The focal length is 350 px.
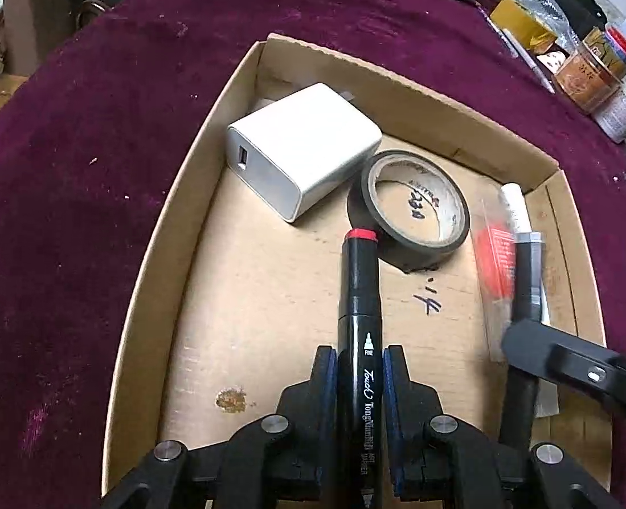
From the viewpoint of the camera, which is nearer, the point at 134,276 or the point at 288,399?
the point at 288,399

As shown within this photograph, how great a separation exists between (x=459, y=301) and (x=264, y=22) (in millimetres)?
223

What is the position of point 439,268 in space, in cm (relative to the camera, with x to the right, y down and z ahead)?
(6.0, 0.7, 15.9)

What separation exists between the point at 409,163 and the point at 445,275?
0.057 m

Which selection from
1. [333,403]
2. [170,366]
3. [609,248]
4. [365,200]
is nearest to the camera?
[333,403]

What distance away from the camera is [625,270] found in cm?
23.0

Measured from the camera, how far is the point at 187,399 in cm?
10.9

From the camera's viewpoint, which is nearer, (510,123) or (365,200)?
(365,200)

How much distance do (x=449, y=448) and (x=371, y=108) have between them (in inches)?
6.47

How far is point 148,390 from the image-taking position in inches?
3.72

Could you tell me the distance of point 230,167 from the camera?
0.150m

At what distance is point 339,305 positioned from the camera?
0.132 meters

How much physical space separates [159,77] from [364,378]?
17.9cm

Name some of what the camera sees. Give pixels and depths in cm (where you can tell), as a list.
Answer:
- red cap (363,235): 13.9 cm
- open cardboard box (173,225): 10.7 cm
- white charger (301,148): 13.4 cm
- dark red tablecloth (42,225)
- tape roll (415,205): 17.2 cm

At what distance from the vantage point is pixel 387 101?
0.170m

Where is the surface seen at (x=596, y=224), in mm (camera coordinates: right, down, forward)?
(254, -30, 239)

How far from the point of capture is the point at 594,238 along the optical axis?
22.8 centimetres

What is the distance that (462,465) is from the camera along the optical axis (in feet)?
0.189
